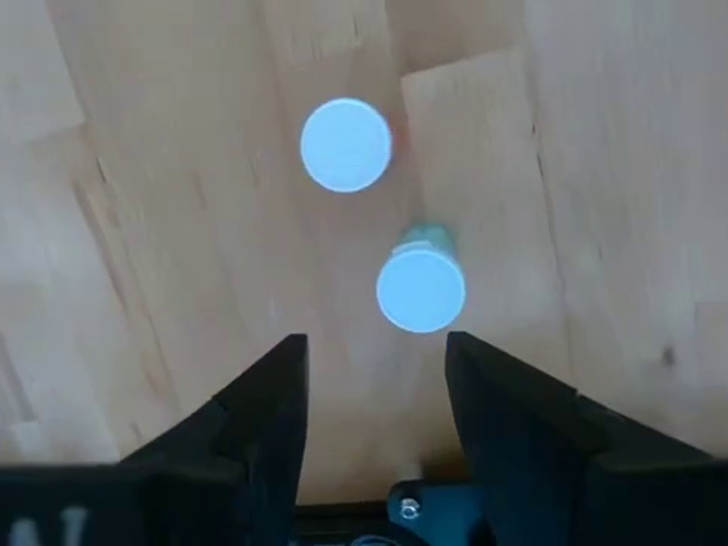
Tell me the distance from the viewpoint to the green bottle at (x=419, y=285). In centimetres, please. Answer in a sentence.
The green bottle at (x=419, y=285) has a depth from the camera of 14.5 cm.
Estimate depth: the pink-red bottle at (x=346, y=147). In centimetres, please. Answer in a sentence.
The estimated depth of the pink-red bottle at (x=346, y=147) from the camera is 13.9 cm.
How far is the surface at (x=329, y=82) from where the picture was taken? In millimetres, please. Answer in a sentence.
The estimated depth of the surface at (x=329, y=82) from the camera is 194 mm.
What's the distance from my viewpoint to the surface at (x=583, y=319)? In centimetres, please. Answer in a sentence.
Seen from the camera, the surface at (x=583, y=319) lies at a depth of 20.2 cm.
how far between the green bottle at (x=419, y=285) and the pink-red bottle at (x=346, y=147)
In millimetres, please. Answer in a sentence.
distance from the green bottle at (x=419, y=285) to the pink-red bottle at (x=346, y=147) is roughly 45 mm
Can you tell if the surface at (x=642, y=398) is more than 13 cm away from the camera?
yes
